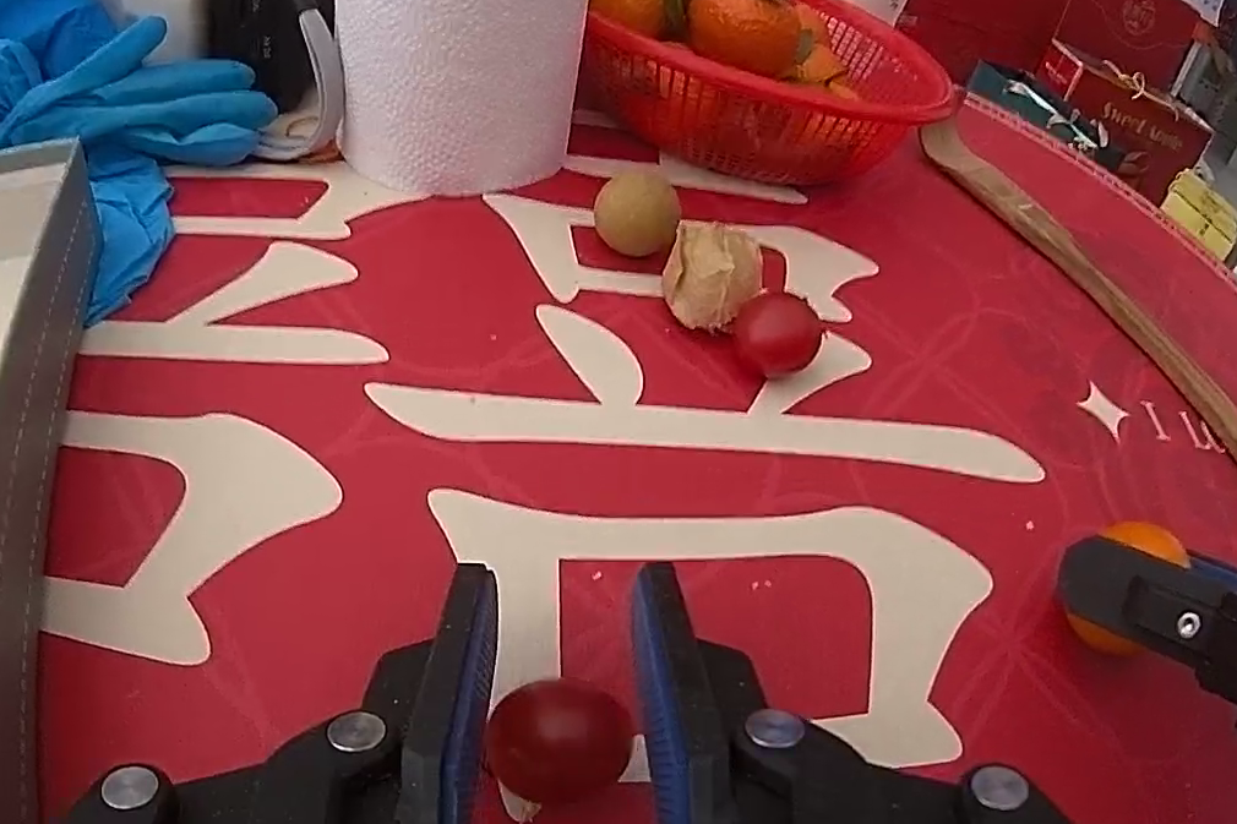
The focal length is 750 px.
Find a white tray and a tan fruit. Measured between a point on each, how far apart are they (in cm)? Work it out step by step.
White tray: pixel (22, 421), depth ~ 12.0 cm
Tan fruit: pixel (637, 216), depth ~ 20.6 cm
Gap in the image plane ~ 13.9 cm
Depth gap = 20.6 - 12.0 = 8.6 cm
Total distance = sqrt(gap in the image plane**2 + depth gap**2) = sqrt(13.9**2 + 8.6**2) = 16.3 cm
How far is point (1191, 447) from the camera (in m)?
0.21
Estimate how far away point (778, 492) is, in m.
0.17
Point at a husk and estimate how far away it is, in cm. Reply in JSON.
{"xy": [710, 277], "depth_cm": 18.9}
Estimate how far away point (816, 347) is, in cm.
18.7
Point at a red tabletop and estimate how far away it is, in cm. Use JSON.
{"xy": [1008, 348], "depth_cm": 22.6}
